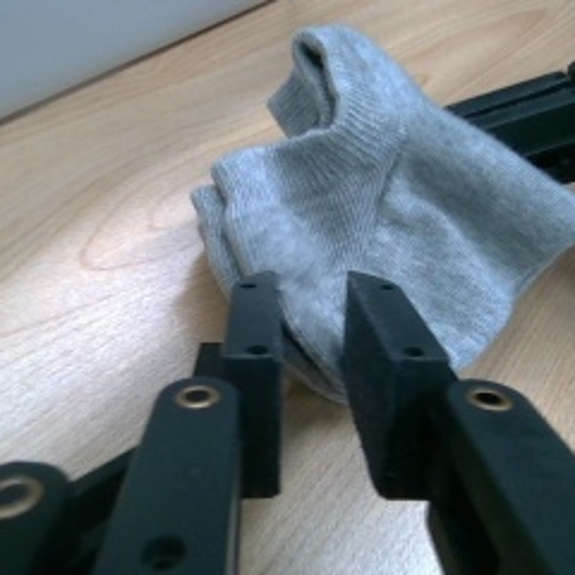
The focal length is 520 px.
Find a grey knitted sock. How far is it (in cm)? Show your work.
Location: (389, 195)
Edges: (254, 149), (498, 331)
Size in the image = √((498 − 254)² + (331 − 149)²) = 304 px
True size ≈ 6.2 cm
Distance = focal length × true size ÷ size in the image = 520 × 6.2 ÷ 304 = 10.6 cm
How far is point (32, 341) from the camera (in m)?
0.114
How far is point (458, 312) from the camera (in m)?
0.106
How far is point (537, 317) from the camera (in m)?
0.158
